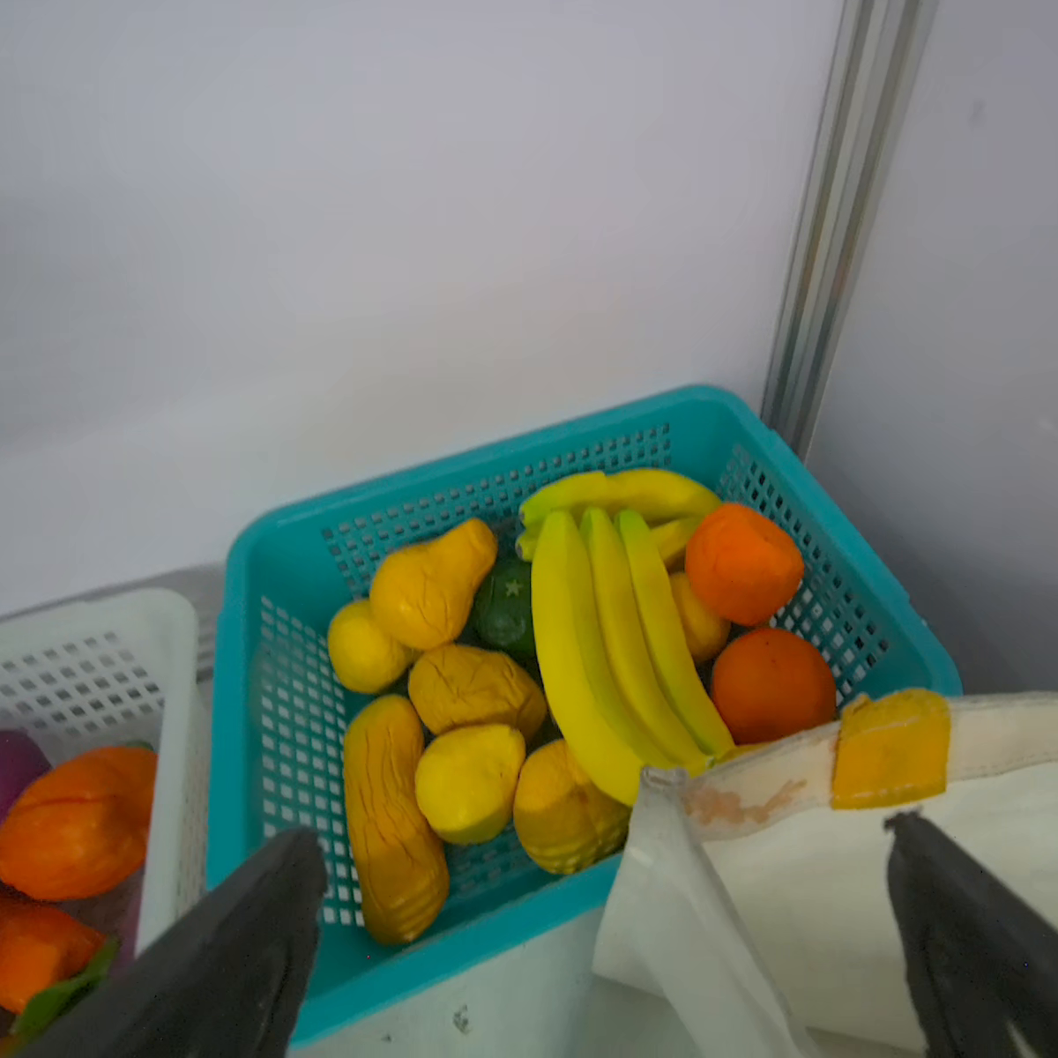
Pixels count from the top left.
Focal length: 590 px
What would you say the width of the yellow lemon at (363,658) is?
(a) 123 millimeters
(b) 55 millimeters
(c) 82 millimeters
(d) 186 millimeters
(b) 55 millimeters
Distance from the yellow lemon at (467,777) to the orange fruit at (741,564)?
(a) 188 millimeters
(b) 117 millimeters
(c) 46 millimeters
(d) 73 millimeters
(a) 188 millimeters
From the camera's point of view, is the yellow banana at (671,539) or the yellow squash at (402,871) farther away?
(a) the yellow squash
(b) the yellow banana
(b) the yellow banana
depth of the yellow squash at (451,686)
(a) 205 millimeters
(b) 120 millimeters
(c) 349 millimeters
(c) 349 millimeters
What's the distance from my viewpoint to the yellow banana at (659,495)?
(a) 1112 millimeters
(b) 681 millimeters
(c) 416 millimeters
(c) 416 millimeters
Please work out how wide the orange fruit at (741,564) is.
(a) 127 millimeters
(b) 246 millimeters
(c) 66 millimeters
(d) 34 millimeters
(c) 66 millimeters
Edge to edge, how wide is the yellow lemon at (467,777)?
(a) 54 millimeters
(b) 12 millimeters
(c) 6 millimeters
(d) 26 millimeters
(a) 54 millimeters
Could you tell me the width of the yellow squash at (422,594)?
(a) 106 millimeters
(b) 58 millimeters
(b) 58 millimeters
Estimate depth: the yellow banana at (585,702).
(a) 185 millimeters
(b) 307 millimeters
(b) 307 millimeters
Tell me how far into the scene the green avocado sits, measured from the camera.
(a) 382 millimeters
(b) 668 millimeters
(a) 382 millimeters
